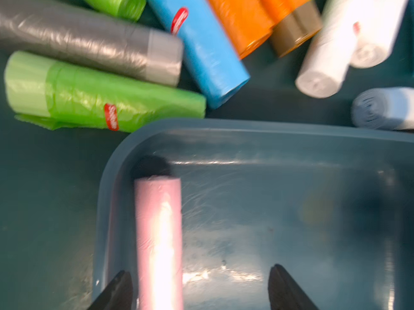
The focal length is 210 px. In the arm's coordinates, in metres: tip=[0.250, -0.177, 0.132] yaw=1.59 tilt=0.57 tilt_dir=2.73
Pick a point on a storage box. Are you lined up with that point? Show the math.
Storage box: pixel (259, 126)
Going straight down, the gripper lands at: (172, 221)
Error right in the picture ≈ 0.060 m
Error up in the picture ≈ 0.070 m
Picture right, in the arm's axes = (cos(yaw), sin(yaw)) = (cos(1.59), sin(1.59)) = (-0.019, 1.000)
Picture up, in the arm's axes = (-sin(yaw), cos(yaw)) = (-1.000, -0.019)
Move = error right × picture right + error up × picture up = 0.060 × (-0.019, 1.000) + 0.070 × (-1.000, -0.019) = (-0.071, 0.059) m
New position = tip + move = (0.250, -0.177) + (-0.071, 0.059) = (0.179, -0.118) m
Length of the move = √((-0.071)² + 0.059²) = 0.092 m
Lined up (within 0.02 m)? 0.092 ≥ 0.02, so no
